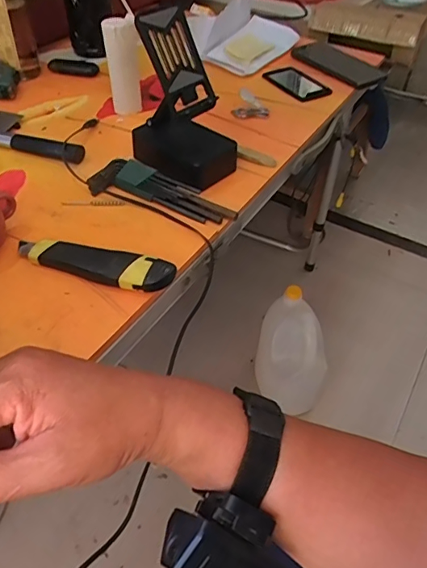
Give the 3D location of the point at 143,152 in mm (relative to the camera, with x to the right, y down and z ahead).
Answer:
(-89, -166, 602)

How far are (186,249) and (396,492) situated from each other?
312mm

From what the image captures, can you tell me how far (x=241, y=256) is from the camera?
1282 millimetres

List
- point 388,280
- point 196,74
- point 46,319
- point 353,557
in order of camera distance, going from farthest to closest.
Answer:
1. point 388,280
2. point 196,74
3. point 46,319
4. point 353,557

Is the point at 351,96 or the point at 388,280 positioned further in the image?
the point at 388,280

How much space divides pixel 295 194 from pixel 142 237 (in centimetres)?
80.7

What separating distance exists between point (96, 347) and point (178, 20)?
1.195 feet

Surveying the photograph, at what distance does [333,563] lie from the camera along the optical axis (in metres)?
0.28

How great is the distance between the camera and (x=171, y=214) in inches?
21.11

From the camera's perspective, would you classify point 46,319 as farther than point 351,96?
No

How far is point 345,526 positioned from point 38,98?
721 millimetres

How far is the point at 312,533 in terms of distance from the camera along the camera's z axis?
0.907ft

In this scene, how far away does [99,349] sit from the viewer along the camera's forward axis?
411 millimetres

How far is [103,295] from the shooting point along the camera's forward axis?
44.0 centimetres

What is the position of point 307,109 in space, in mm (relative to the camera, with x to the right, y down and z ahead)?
(140, -259, 704)

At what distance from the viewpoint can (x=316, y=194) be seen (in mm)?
1179

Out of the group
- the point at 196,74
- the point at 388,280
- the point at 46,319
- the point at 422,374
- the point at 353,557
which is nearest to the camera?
the point at 353,557

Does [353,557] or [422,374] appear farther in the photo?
[422,374]

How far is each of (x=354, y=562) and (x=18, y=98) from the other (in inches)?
29.30

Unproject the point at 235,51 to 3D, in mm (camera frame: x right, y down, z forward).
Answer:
(37, -394, 802)

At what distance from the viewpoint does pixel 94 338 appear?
1.358ft

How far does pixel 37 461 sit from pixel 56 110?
23.51 inches

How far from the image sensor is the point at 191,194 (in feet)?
1.78
